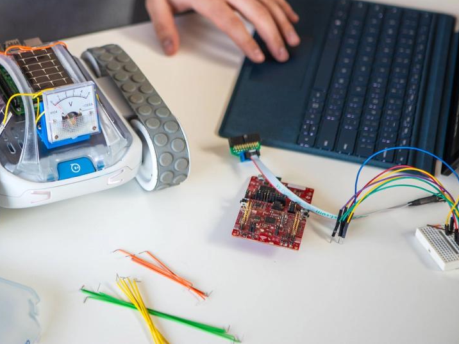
1. Find the true width of the electronic module near column 272, row 214. Answer in mm.
81 millimeters
2. Looking at this photo, what's the depth of the electronic module near column 272, row 214 (mm)?
1175 millimeters
3. Do you think the laptop keyboard near column 367, row 81 or the jumper wire bundle near column 163, row 271 is closer to the camera?
The jumper wire bundle
